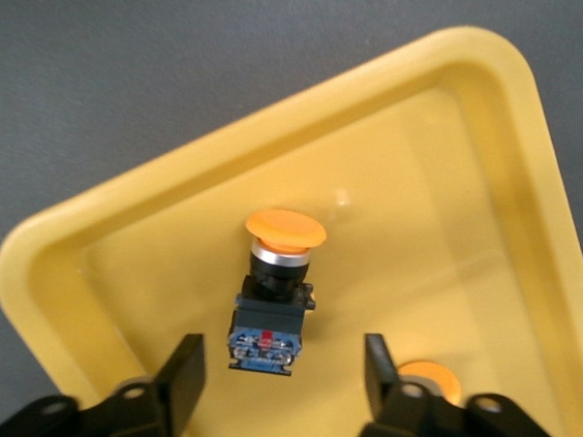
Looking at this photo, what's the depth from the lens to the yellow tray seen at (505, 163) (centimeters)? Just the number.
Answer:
19.8
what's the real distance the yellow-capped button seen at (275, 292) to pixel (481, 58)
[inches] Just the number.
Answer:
5.6
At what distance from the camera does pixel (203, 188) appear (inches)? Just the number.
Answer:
8.0
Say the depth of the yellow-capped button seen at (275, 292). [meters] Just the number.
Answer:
0.190
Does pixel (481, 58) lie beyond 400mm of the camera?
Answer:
no
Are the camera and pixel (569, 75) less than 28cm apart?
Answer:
yes
